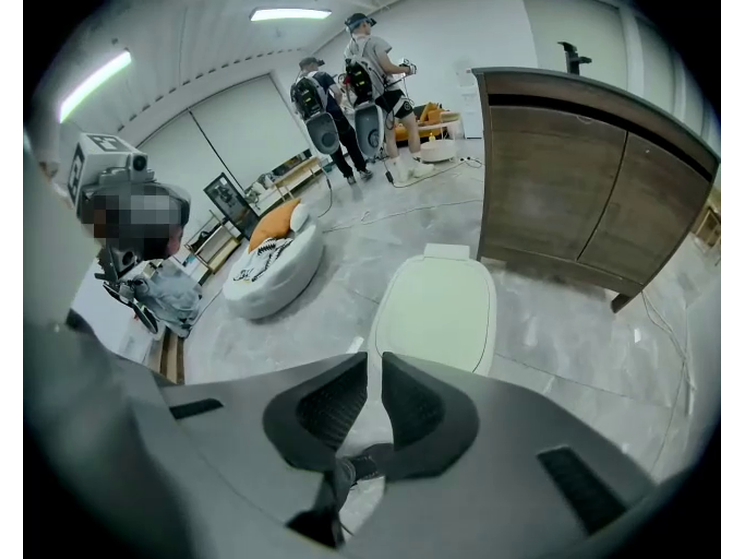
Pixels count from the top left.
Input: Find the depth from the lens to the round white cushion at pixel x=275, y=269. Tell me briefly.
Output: Close to 0.866 meters.
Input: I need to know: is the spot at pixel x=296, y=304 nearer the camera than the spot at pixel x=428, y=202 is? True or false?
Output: true
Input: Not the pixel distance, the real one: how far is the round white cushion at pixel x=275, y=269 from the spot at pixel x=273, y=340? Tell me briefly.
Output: Approximately 0.443 meters.
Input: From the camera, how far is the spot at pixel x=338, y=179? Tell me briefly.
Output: It's 2.469 meters away.
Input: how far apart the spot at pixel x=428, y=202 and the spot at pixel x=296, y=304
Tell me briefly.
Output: Around 1.219 meters, point to point.
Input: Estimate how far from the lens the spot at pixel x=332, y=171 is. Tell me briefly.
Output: It's roughly 3.058 meters from the lens.
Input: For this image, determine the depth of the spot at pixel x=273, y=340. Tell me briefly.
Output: It's 0.906 meters away.
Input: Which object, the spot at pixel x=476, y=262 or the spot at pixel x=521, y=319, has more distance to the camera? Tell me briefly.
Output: Probably the spot at pixel x=521, y=319.
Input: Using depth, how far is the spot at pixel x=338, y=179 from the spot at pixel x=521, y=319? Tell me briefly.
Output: It's about 2.874 meters.
